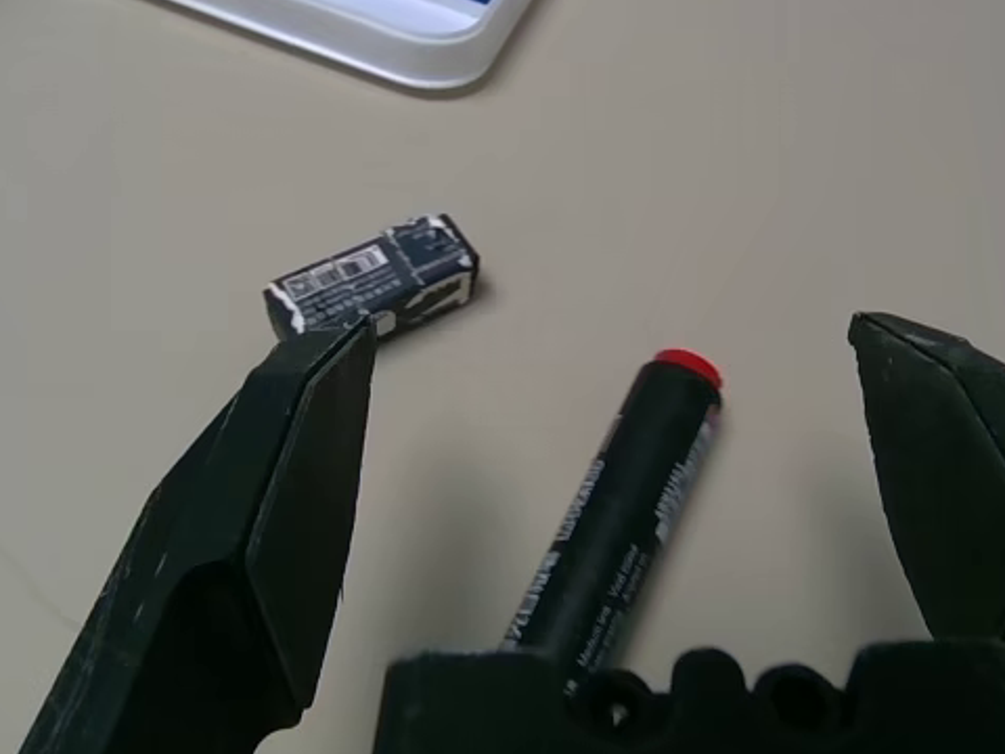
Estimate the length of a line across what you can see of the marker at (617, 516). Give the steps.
Physical size ≈ 1.8 cm
Edges: (577, 496), (667, 541)
Size in the image = √((667 − 577)² + (541 − 496)²) = 101 px
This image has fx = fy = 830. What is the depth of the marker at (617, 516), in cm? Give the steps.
Depth = focal length × physical size / size in the image = 830 × 1.8 / 101 = 14.8 cm
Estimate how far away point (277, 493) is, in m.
0.081
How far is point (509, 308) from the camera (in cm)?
18.6
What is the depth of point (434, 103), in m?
0.218
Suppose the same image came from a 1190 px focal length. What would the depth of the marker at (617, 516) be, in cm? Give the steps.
Depth = focal length × physical size / size in the image = 1190 × 1.8 / 101 = 21.2 cm
